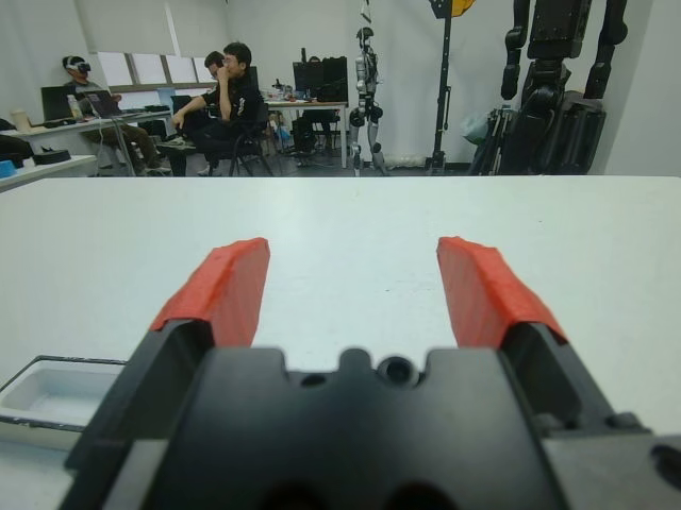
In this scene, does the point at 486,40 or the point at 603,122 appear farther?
the point at 486,40

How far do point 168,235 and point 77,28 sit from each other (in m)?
3.550

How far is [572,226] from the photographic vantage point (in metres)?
0.401

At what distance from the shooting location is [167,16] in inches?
123.72

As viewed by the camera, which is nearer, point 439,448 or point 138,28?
point 439,448

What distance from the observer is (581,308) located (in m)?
0.258

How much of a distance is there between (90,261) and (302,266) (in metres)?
0.246

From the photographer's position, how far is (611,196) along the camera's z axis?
50.0 cm

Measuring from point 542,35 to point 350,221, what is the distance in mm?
1498

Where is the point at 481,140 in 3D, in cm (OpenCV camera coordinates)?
(94.9, -98.0, 230.4)

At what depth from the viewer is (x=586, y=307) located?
25.9 centimetres

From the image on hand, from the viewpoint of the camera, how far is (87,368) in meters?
0.190

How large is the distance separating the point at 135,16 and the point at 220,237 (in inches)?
156.92

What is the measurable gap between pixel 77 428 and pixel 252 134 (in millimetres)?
2497

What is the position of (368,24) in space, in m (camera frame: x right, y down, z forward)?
(0.136, -1.905, 2.396)

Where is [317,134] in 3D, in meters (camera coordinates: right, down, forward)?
(-0.341, -1.452, 3.264)

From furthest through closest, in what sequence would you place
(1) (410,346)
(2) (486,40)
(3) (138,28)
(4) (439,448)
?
(3) (138,28) > (2) (486,40) > (1) (410,346) > (4) (439,448)

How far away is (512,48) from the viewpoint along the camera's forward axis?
57.68 inches

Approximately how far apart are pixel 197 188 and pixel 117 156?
8.584ft

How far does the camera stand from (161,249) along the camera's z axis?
38.4 centimetres

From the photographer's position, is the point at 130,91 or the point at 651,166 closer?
the point at 651,166

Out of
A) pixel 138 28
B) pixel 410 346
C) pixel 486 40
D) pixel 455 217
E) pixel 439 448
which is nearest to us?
pixel 439 448

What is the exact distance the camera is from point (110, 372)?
186mm
